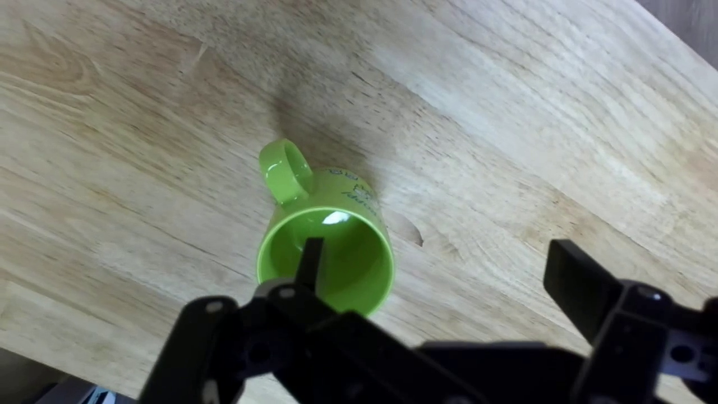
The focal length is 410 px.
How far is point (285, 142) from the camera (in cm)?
26.8
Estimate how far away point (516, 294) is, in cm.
37.7
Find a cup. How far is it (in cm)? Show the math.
Location: (327, 205)
Edges: (268, 226), (386, 228)
Apparent span = √((386 − 268)² + (228 − 226)²) = 118 px
True span ≈ 6.9 cm
Depth = focal length × true span ÷ apparent span = 410 × 6.9 ÷ 118 = 24.0 cm
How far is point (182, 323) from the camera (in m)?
0.101
